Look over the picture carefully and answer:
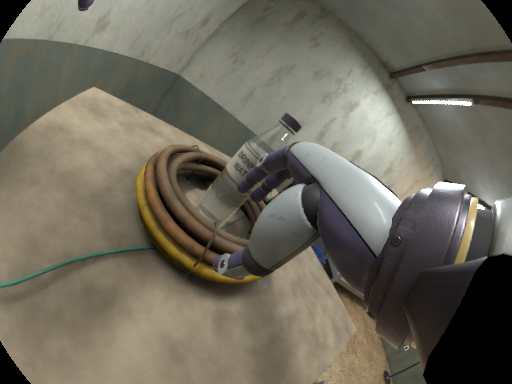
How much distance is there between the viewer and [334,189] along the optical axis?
69 millimetres

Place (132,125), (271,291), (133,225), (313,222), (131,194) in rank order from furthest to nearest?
(132,125)
(271,291)
(131,194)
(133,225)
(313,222)

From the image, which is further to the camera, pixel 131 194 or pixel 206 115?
pixel 206 115

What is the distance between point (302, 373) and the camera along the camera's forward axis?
0.555ft

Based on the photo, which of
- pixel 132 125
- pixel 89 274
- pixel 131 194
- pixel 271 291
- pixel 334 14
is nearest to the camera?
pixel 89 274

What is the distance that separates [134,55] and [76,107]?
4.669 feet

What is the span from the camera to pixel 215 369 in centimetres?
12.3

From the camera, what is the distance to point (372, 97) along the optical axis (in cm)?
167.9

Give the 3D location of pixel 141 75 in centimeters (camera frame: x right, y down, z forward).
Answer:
(-114.5, -116.5, 125.6)

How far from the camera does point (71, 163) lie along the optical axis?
16.0 centimetres

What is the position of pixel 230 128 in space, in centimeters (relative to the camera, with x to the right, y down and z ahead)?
(-30.5, -75.9, 202.7)

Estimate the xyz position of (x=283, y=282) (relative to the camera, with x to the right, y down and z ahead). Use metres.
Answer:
(0.057, 0.186, 0.333)

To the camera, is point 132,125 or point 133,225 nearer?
point 133,225

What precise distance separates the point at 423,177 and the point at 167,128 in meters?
3.288

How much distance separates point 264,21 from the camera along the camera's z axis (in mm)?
1453

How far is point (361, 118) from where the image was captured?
5.929 feet

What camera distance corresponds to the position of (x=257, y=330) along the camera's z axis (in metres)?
0.204

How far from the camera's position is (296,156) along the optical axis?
0.110 m

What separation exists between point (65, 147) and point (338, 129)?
7.469 feet

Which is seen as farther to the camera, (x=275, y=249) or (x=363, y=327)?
(x=363, y=327)

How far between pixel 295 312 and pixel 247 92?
209.7cm

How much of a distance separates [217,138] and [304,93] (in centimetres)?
117.4

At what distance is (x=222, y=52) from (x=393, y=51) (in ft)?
6.687
